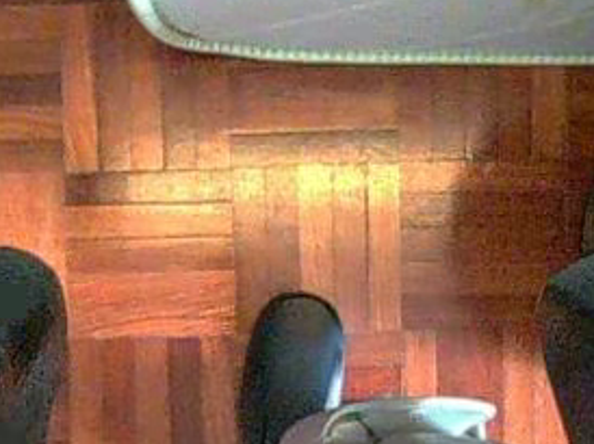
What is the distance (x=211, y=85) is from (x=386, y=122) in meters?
0.130

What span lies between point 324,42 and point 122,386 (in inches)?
11.19

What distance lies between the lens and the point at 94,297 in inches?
24.98

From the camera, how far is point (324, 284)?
25.36 inches

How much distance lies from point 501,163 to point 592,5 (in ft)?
0.591

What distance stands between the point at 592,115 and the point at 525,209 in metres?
0.083

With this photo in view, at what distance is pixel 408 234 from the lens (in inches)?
25.49

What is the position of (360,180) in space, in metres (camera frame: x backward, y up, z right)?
(-0.645, 0.029, 0.045)

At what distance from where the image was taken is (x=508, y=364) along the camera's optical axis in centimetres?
65.1

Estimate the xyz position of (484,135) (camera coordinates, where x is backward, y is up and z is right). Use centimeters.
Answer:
(-64.9, 6.2, 13.4)

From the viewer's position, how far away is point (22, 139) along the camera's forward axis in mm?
631

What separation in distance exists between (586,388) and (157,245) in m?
0.556

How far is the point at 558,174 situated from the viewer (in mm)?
653

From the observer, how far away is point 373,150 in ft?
2.117

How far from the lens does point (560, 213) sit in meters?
0.653

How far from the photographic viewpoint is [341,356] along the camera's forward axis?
2.090 ft

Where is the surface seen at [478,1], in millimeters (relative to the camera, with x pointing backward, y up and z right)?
(-477, 117, 95)

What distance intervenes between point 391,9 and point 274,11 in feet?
0.218
